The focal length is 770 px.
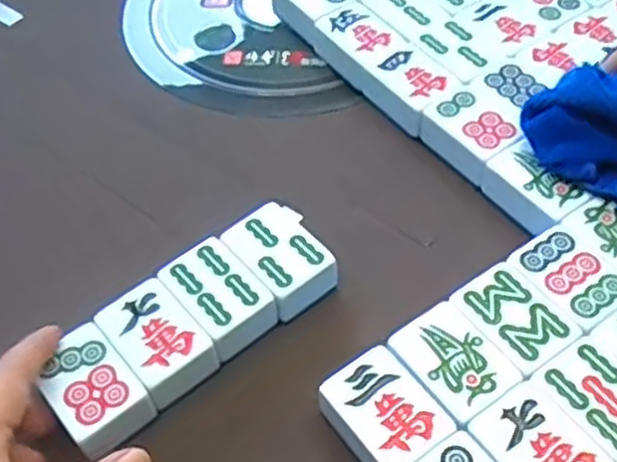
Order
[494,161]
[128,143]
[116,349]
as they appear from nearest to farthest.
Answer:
[116,349] → [494,161] → [128,143]

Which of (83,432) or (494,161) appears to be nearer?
(83,432)

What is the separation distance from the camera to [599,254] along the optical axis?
38.0 cm

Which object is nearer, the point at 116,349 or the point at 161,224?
the point at 116,349

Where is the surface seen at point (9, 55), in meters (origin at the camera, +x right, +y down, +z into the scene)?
(-0.214, -0.126, 0.548)

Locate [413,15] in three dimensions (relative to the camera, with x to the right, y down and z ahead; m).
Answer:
(0.068, -0.140, 0.502)

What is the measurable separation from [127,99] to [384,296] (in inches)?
8.98

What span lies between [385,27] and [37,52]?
253 millimetres

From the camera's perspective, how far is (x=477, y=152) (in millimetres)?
426

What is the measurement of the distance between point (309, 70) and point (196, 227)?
0.143 m

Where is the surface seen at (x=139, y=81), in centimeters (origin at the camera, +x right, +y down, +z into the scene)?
(-11.5, -10.2, 52.1)

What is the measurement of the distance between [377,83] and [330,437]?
21.8 centimetres

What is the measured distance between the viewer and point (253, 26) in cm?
54.0

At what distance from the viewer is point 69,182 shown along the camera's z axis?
466 mm

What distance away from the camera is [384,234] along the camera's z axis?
426 mm

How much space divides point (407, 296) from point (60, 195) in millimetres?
220

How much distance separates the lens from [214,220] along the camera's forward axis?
1.450 ft

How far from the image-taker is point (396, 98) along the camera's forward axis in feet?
1.502

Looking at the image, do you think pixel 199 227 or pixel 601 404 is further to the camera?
pixel 199 227

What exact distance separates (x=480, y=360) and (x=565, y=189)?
113mm

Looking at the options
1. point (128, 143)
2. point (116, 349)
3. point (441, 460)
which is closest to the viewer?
point (441, 460)

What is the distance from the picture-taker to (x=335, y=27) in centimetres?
49.7

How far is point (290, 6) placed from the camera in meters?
0.517
